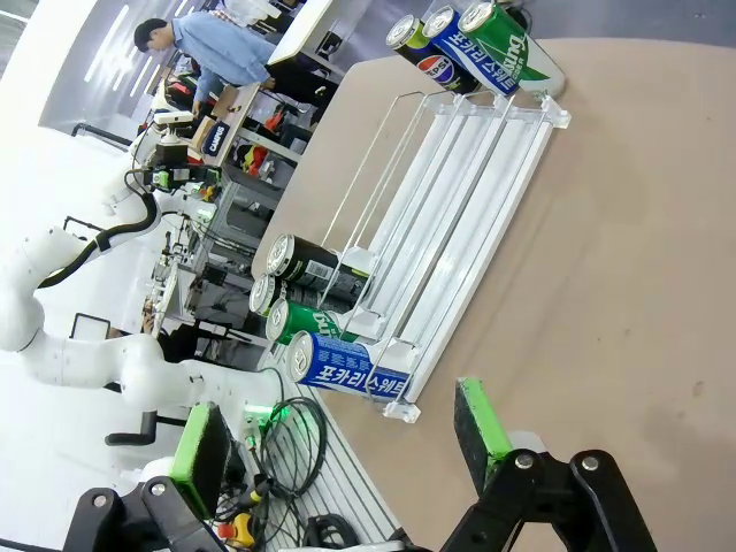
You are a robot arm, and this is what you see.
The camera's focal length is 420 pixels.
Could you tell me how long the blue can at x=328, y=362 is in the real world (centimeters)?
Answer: Somewhere around 13.1 centimeters.
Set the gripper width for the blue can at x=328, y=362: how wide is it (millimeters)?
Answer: 48 millimeters
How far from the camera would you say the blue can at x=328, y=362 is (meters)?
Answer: About 0.389 meters from the camera.
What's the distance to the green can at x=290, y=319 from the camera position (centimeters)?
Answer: Roughly 45.2 centimeters.
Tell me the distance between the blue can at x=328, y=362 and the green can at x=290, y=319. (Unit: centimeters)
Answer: Looks like 8.7 centimeters.
